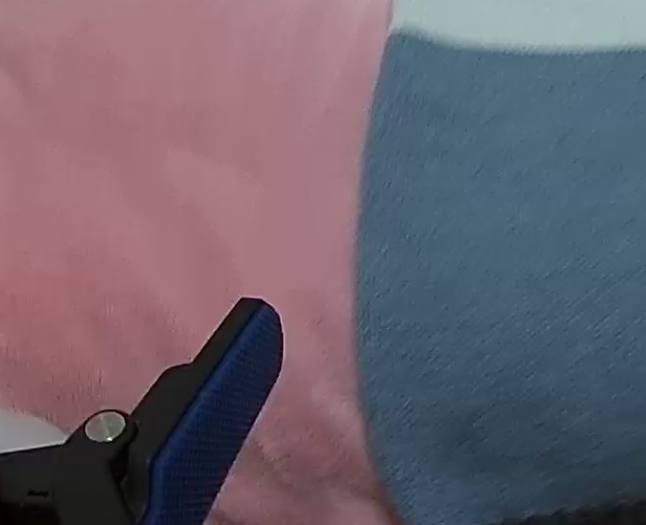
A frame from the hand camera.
Question: Could you estimate how much farther the spot at (193, 242) is from the camera than the spot at (486, 311)?
Answer: 0.043 metres

Question: Please verify whether the lens is less than 0.5 metres from the spot at (340, 8). Answer yes or no.
Answer: Yes

Question: What's the distance to the spot at (216, 277) from the camera position?
Answer: 0.200 metres

